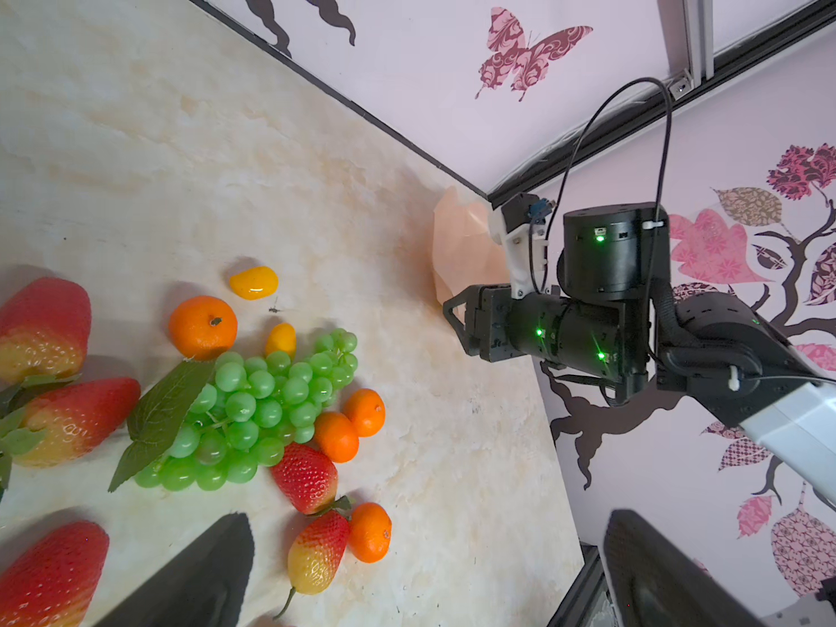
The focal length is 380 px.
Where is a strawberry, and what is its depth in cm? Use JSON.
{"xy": [305, 473], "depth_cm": 28.5}
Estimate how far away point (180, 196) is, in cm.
29.7
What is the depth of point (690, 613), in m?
0.06
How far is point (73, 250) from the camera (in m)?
0.23
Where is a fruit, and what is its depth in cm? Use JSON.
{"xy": [32, 340], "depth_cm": 18.5}
